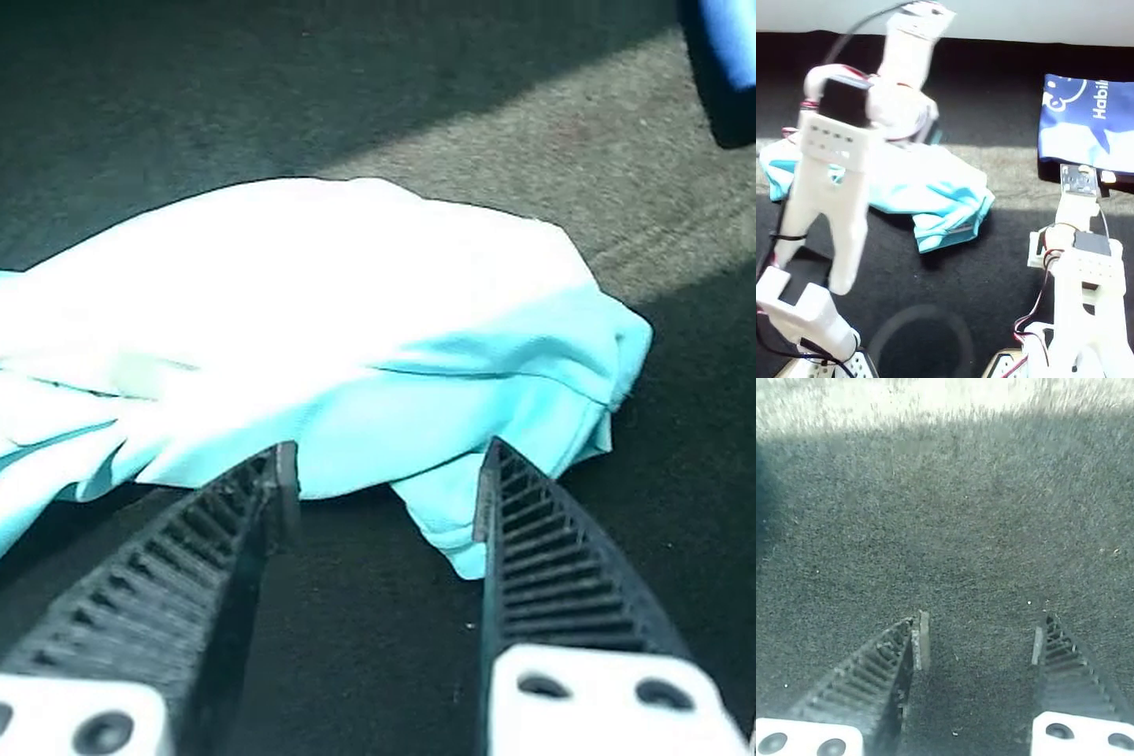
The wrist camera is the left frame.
- range to the dark counter @ (749, 471) (inches): 12.0
- range to the surface at (65, 625) (inches): 3.4
- range to the surface at (398, 90) (inches): 12.5
- range to the surface at (643, 296) (inches): 12.2
- range to the surface at (280, 167) (inches): 12.4
